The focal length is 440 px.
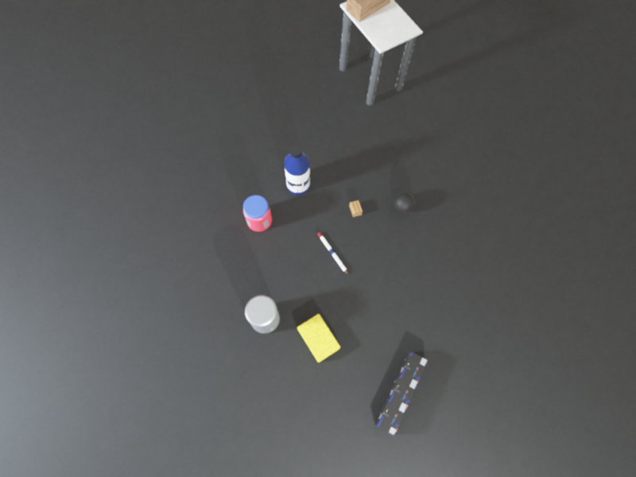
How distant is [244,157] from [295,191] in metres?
0.200

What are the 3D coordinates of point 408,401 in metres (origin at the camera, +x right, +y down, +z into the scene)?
(0.211, 0.380, 1.016)

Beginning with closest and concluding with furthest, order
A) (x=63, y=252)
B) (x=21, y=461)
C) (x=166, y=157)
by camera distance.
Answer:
(x=21, y=461)
(x=63, y=252)
(x=166, y=157)

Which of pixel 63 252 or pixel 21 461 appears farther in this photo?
pixel 63 252

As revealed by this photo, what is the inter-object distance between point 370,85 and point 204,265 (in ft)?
2.339

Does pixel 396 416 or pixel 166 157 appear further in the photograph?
pixel 166 157

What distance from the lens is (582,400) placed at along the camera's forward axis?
1.056 m

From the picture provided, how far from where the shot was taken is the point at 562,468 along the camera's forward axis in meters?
1.001

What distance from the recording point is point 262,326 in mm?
1011

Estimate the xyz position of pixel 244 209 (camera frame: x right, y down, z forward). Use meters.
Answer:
(-0.191, -0.075, 1.130)

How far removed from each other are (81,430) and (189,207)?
0.609 m

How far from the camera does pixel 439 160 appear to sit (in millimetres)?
1304

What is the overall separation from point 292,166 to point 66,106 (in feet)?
2.594

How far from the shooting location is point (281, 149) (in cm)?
131.2

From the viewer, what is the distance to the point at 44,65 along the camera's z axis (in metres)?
1.420

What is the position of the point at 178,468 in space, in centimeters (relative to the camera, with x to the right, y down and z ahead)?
(-31.8, 52.5, 99.2)

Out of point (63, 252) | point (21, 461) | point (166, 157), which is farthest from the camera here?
point (166, 157)

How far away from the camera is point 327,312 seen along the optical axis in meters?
1.129

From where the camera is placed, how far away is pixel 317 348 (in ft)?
3.499

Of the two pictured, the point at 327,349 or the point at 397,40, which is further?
the point at 397,40

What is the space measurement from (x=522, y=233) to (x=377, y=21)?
2.332ft

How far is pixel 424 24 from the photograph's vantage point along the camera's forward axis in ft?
4.942

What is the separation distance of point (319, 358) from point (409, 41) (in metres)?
0.892
